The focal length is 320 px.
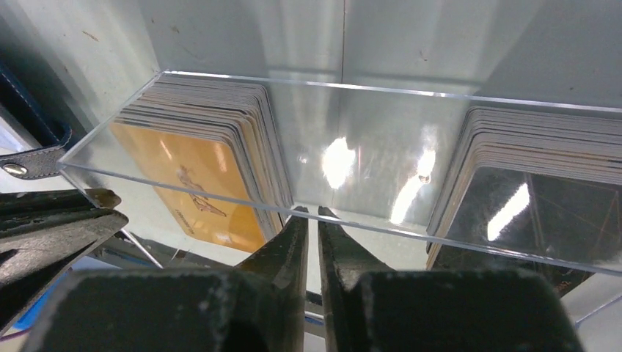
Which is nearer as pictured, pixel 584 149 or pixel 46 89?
pixel 584 149

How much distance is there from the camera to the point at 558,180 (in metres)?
0.092

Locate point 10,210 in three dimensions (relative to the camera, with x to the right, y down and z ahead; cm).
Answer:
(-10.7, 1.2, 11.0)

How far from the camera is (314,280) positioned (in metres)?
0.290

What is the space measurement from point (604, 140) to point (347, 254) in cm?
8.9

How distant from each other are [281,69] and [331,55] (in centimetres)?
2.3

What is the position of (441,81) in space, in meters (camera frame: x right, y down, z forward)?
(0.046, -0.034, 0.112)

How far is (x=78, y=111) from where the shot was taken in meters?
0.193

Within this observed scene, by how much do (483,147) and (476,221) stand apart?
2.6 centimetres

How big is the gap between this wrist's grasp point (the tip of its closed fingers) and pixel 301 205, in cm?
5.0

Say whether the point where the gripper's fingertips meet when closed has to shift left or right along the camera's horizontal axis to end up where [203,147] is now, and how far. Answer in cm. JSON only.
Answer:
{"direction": "left", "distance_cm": 4.0}

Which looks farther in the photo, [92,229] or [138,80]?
[138,80]

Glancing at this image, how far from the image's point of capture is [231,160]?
0.118m

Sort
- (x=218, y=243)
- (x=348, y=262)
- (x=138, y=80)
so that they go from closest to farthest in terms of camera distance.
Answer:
(x=348, y=262), (x=138, y=80), (x=218, y=243)

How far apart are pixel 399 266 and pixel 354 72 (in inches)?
6.03

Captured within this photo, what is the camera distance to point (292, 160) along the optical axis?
16.8cm

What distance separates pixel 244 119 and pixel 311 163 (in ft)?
0.179

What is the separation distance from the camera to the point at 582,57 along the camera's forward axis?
9.4 centimetres

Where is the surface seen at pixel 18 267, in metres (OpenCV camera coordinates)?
(-0.109, 0.033, 0.116)

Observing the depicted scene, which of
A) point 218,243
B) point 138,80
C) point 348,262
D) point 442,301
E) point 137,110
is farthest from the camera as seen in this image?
point 218,243

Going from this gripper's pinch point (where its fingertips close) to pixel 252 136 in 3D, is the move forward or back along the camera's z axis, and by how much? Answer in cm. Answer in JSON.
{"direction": "back", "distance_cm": 2.2}

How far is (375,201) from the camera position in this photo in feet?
0.572

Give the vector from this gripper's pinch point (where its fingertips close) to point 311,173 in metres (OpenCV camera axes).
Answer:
(-0.001, -0.019, 0.023)

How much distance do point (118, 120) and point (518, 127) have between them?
5.74 inches

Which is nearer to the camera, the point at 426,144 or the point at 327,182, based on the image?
the point at 426,144

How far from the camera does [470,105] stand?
0.115 metres

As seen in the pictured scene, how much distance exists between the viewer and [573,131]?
3.99 inches
